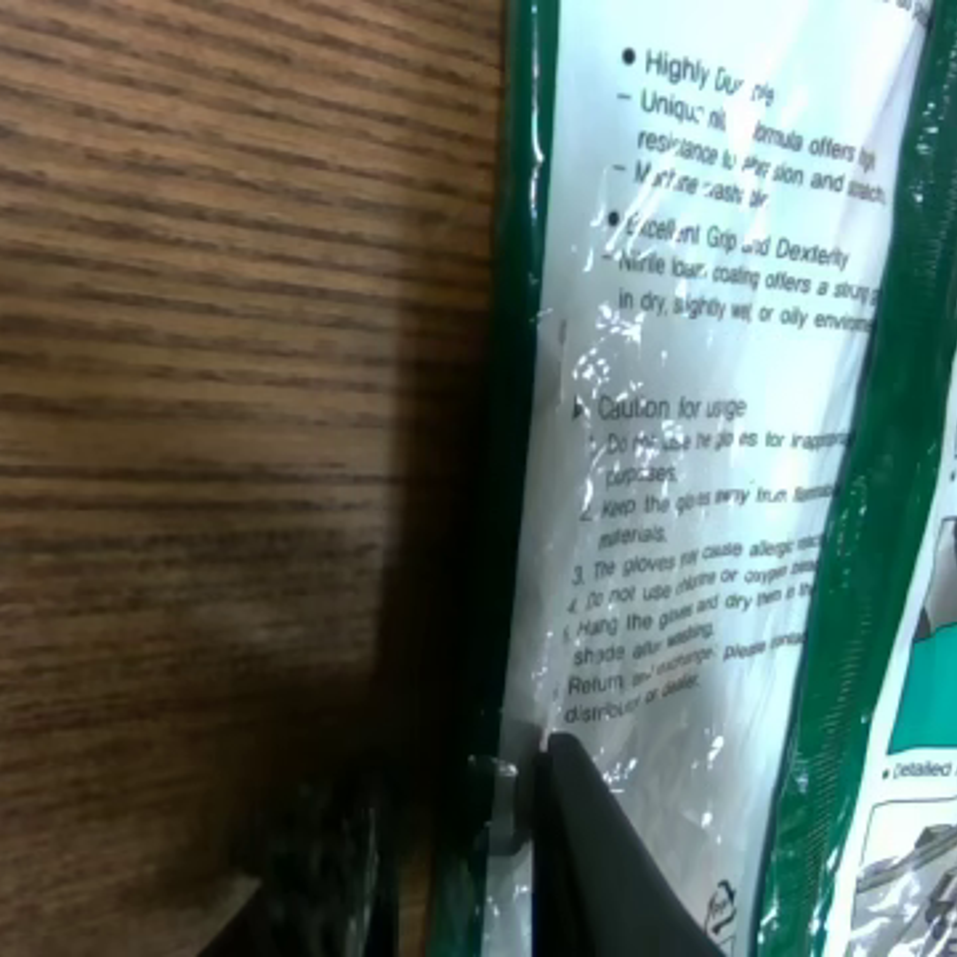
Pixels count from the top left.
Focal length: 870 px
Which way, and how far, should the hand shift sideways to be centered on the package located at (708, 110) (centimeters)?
right: 2.7 centimeters
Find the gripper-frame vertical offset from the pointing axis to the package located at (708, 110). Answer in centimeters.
up: 6.7 centimeters
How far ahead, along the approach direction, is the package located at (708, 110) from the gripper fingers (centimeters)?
approx. 3.4 centimeters
